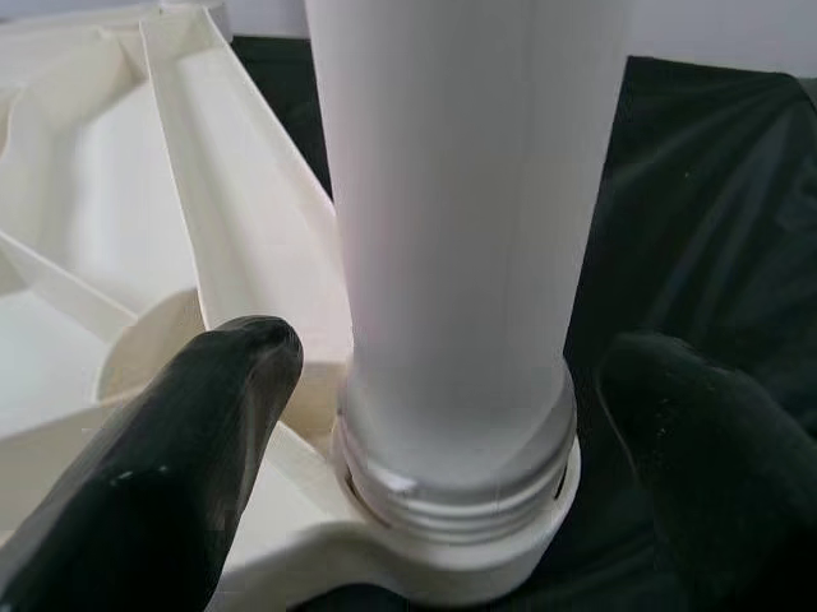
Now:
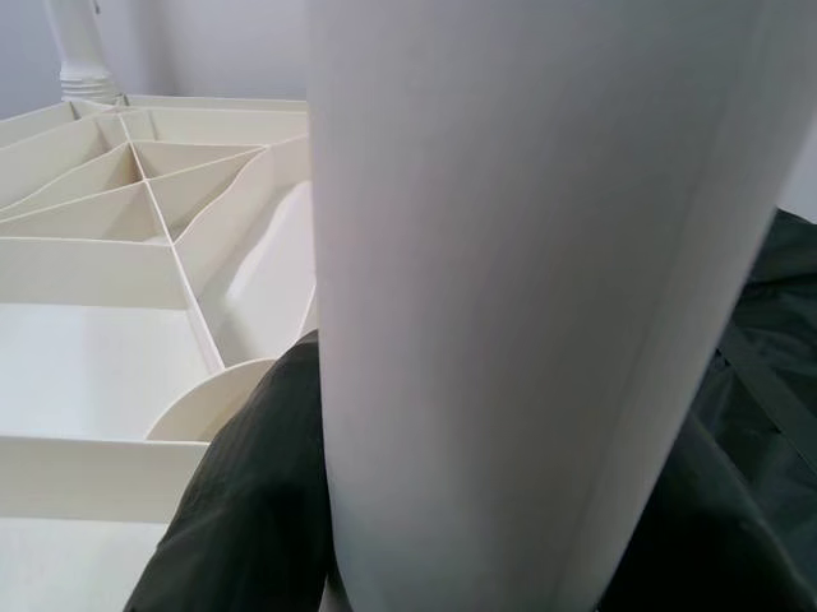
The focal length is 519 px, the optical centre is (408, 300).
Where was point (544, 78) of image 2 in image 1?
out of view
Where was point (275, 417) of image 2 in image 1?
on the gripper
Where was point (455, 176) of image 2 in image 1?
out of view
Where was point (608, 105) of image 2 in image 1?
out of view
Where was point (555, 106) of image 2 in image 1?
out of view
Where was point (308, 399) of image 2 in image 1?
on the gripper
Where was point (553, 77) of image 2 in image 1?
out of view
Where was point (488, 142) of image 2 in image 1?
out of view
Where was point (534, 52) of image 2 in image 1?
out of view
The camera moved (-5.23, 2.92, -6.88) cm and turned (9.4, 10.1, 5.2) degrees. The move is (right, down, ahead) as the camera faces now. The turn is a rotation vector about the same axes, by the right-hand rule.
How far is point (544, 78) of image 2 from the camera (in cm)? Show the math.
Match in image 1: out of view, so can't triangulate
Depth by eye ~ 4.6 cm
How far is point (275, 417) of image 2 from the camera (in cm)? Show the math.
Match in image 1: it moves with the camera, so can't triangulate
Depth by eye ~ 6.2 cm
